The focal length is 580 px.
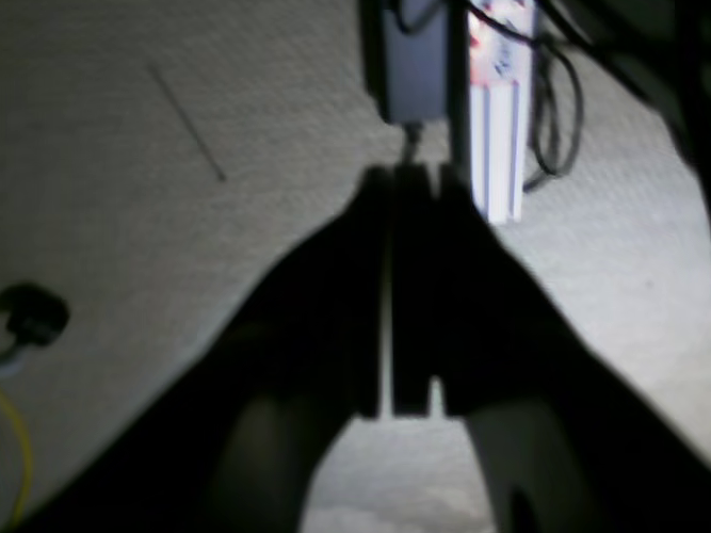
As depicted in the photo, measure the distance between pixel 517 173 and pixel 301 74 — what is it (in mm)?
274

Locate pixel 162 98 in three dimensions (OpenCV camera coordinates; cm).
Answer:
(-21.0, -18.5, 66.1)

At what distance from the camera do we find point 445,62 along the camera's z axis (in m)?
0.587

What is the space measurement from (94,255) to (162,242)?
0.093 meters

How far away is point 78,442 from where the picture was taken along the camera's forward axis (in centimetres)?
108.4

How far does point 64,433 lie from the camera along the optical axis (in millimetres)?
1063

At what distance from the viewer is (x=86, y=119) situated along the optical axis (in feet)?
2.221

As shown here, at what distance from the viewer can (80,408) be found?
101.9 cm

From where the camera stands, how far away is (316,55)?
62.9 cm

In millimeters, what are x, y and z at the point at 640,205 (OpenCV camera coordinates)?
(403, -87, 782)

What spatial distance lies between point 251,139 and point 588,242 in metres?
0.495

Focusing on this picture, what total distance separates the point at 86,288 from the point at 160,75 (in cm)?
34.9

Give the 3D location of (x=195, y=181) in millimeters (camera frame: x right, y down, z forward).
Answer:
(-192, -104, 730)

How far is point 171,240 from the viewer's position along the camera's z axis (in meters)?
0.789

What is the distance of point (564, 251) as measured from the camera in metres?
0.833

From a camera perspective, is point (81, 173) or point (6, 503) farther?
point (6, 503)

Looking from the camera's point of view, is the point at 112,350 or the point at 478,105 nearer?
the point at 478,105

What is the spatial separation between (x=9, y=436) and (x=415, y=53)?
960 millimetres

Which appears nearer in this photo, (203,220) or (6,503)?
(203,220)

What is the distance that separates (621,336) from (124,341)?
810 mm

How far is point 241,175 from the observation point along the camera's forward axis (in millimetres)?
726
